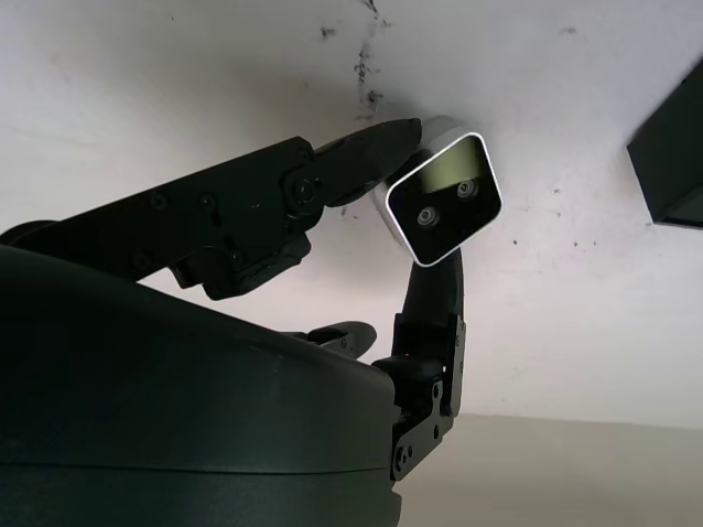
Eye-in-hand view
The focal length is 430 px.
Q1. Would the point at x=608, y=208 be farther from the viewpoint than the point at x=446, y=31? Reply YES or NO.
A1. YES

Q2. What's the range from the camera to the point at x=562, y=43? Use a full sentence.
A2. From the viewpoint of this photo, the point at x=562, y=43 is 131 millimetres away.

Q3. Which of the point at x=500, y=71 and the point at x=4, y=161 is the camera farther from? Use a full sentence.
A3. Ranking the point at x=500, y=71 and the point at x=4, y=161 by depth, the farther comes out as the point at x=4, y=161.

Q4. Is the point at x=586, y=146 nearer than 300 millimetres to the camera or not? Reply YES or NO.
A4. YES

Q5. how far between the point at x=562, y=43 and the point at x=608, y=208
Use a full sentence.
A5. The straight-line distance between the point at x=562, y=43 and the point at x=608, y=208 is 98 millimetres.

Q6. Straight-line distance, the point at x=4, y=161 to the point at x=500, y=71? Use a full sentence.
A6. The 3D distance between the point at x=4, y=161 and the point at x=500, y=71 comes to 223 millimetres.

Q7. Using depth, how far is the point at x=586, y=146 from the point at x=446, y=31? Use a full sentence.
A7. The Euclidean distance from the point at x=586, y=146 to the point at x=446, y=31 measures 76 millimetres.

